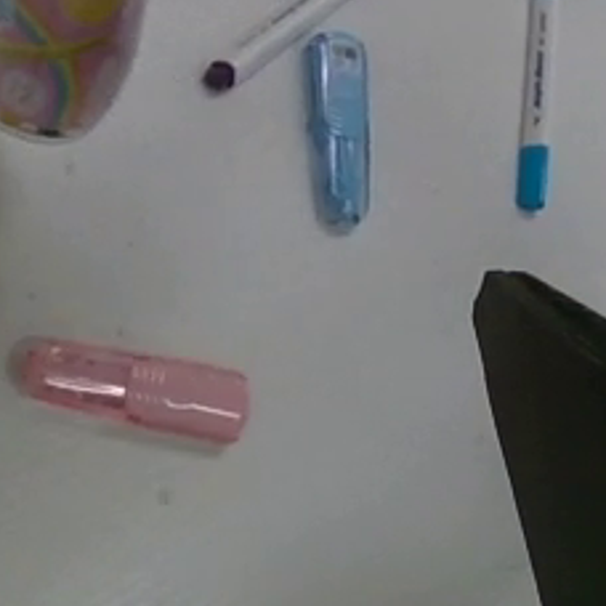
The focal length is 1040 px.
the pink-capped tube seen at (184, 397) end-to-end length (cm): 8.6
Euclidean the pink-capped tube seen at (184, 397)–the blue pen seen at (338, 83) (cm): 15.4
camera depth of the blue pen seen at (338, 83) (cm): 44.8
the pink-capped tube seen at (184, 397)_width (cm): 2.4
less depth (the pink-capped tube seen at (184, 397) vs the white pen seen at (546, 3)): pink-capped tube
